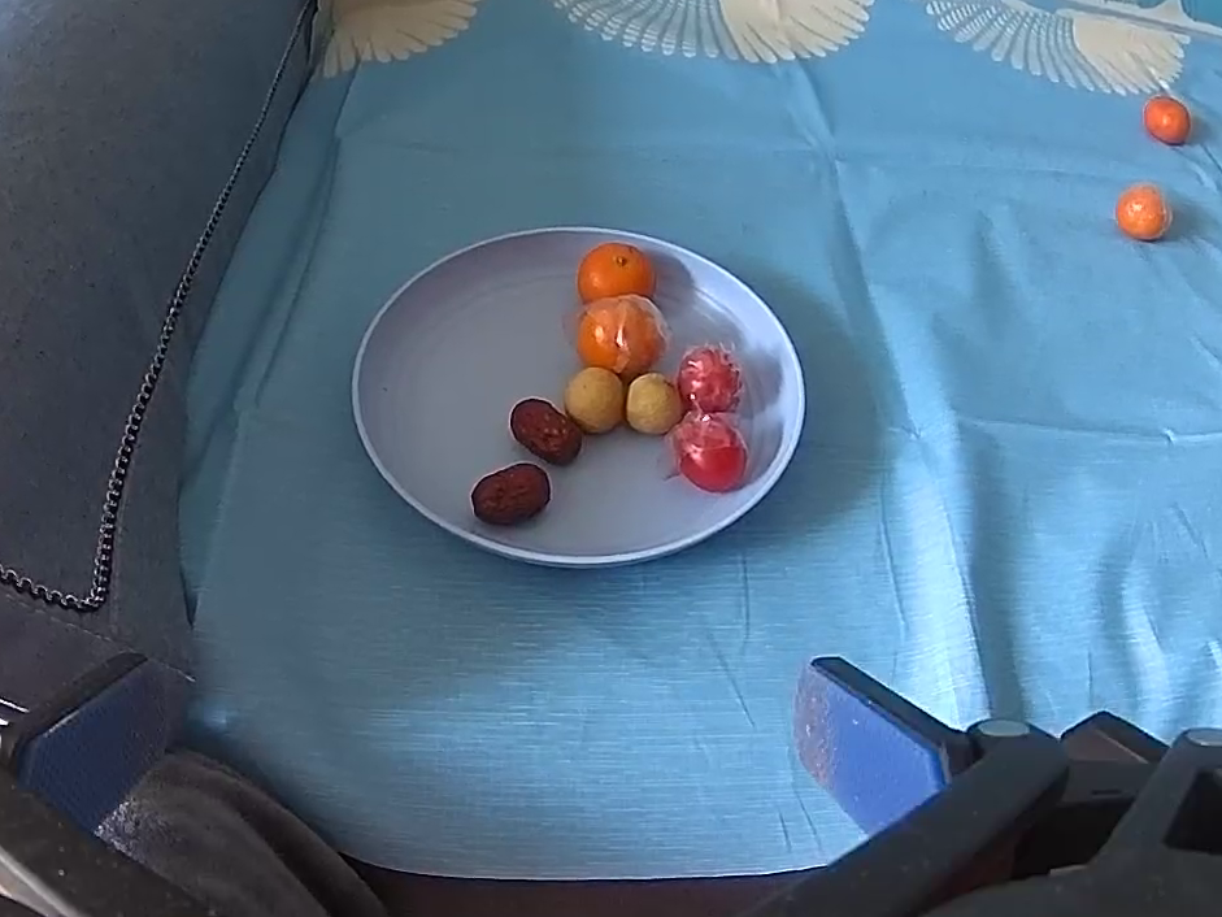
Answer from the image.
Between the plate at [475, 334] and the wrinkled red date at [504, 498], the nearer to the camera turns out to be the wrinkled red date.
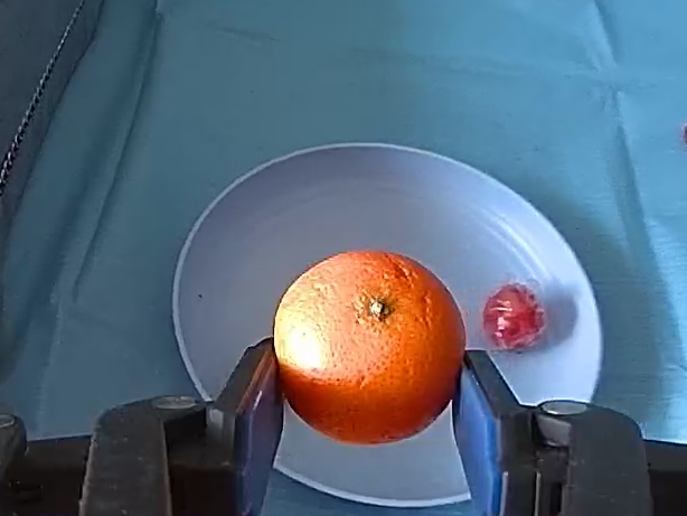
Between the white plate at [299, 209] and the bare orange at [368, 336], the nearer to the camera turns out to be the bare orange.
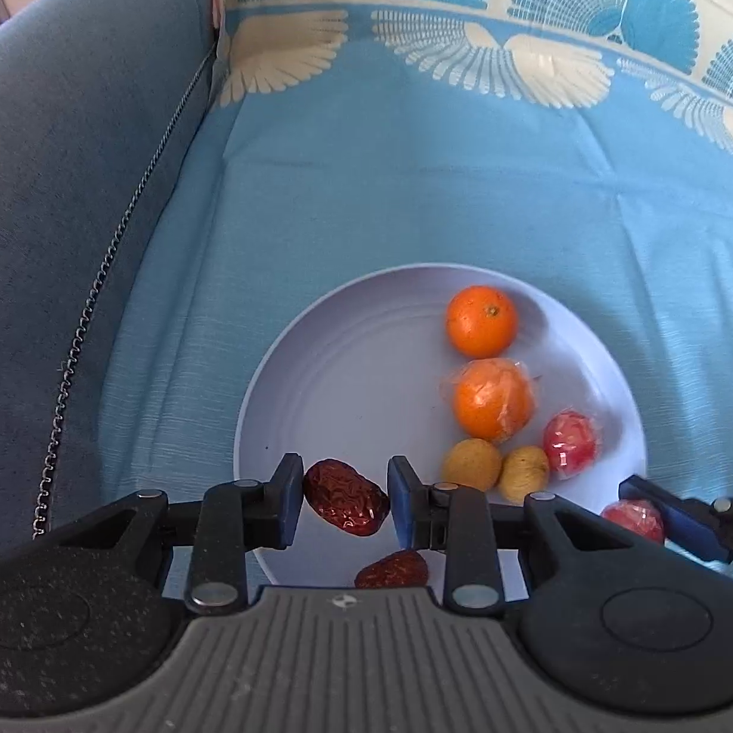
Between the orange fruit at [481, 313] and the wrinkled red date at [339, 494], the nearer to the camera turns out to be the wrinkled red date.
